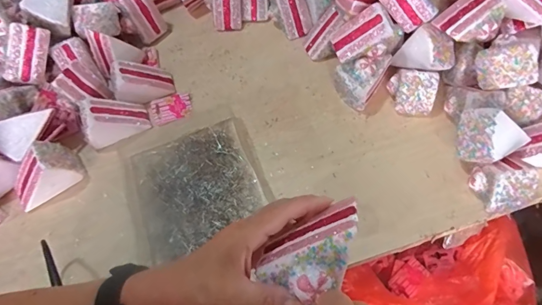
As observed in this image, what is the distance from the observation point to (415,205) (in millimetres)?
504

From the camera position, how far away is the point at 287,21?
66.7 cm

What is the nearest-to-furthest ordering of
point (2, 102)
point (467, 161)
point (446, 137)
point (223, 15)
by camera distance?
point (467, 161)
point (446, 137)
point (2, 102)
point (223, 15)

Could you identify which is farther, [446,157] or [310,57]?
[310,57]

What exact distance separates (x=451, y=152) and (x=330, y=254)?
0.355 m

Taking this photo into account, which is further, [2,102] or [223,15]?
[223,15]

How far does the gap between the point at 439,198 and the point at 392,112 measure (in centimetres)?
15.3

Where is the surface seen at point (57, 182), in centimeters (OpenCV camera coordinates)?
(-30.9, 4.3, 56.7)

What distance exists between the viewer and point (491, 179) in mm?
455

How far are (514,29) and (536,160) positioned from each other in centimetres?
20.2

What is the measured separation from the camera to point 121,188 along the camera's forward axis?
0.575m

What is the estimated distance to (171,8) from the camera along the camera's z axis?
0.760 metres

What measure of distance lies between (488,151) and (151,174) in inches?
18.56

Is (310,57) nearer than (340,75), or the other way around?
(340,75)

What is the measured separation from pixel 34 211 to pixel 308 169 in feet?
1.337

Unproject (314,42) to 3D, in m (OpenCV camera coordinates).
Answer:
(0.078, -0.194, 0.641)

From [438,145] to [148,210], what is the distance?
0.434m

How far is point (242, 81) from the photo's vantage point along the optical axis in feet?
2.116

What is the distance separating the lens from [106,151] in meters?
0.608

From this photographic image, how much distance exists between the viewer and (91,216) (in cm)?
56.5

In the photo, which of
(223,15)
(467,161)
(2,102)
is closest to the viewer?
(467,161)

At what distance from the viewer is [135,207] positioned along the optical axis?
0.555 meters

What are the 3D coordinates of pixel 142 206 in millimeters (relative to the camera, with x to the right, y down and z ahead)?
(-184, 77, 553)
